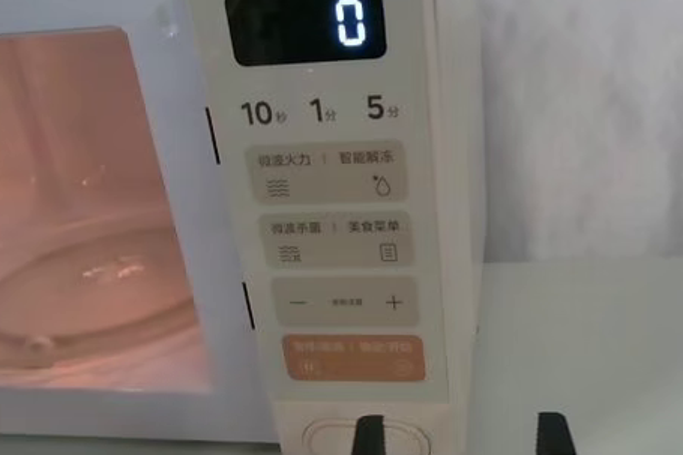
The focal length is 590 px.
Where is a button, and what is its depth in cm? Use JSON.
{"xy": [407, 446], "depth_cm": 25.6}
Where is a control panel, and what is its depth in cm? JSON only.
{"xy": [335, 191], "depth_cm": 21.3}
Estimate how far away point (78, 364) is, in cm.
32.8
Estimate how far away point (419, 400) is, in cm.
24.5
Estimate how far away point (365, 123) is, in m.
0.202
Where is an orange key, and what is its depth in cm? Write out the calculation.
Pixel: (358, 359)
Opposite edges: (284, 358), (425, 358)
Size in pixels = 425 − 284 = 141 px
True size ≈ 5.9 cm
Depth = focal length × true size / size in pixels = 590 × 5.9 / 141 = 24.7 cm
